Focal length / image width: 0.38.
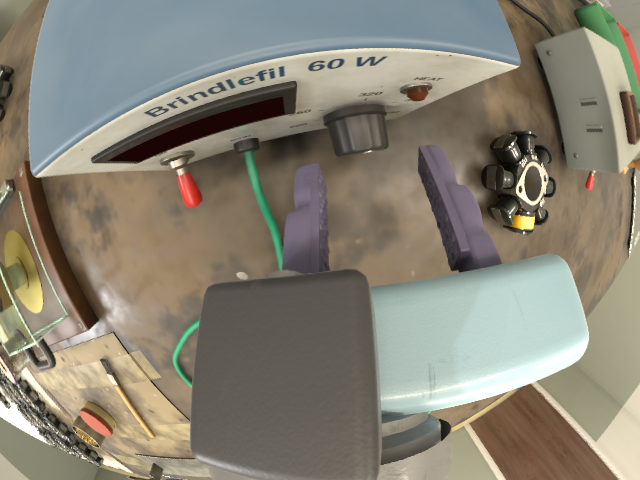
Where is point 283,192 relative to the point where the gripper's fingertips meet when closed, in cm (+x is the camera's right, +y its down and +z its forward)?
(-2.5, 0.2, 3.7)

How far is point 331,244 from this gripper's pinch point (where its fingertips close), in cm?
6.0

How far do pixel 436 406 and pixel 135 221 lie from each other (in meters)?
0.195

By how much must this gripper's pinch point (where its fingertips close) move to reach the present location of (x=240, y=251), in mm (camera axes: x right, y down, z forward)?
(-55, 39, 43)

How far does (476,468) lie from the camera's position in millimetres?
1114

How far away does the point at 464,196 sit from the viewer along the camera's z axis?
78 mm

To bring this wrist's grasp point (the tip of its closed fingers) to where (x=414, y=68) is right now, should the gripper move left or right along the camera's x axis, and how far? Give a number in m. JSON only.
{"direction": "right", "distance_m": 0.024}

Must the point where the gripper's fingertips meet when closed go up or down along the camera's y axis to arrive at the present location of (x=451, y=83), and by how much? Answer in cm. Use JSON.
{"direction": "up", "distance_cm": 2.3}

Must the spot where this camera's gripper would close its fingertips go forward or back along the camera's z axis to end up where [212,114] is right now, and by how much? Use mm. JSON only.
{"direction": "back", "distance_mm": 59}

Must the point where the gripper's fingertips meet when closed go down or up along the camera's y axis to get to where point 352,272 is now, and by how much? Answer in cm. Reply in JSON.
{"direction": "down", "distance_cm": 3.7}

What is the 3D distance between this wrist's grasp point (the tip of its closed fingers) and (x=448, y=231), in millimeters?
63

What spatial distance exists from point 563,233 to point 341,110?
0.309 m

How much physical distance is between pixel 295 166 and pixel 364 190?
4.7cm

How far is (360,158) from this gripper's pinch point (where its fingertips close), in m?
0.049

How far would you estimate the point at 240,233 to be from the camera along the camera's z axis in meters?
0.155

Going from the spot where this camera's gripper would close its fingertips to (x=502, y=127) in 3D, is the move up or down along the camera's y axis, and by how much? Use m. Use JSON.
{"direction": "up", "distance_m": 0.065}

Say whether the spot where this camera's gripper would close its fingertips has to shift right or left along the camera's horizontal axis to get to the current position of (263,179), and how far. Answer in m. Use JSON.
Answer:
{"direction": "left", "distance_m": 0.037}

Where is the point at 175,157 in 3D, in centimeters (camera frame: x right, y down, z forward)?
(-6.4, -3.7, 9.2)

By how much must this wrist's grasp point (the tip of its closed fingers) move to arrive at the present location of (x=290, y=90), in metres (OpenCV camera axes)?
(-0.009, -0.006, -0.061)

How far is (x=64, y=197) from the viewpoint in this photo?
0.127 metres
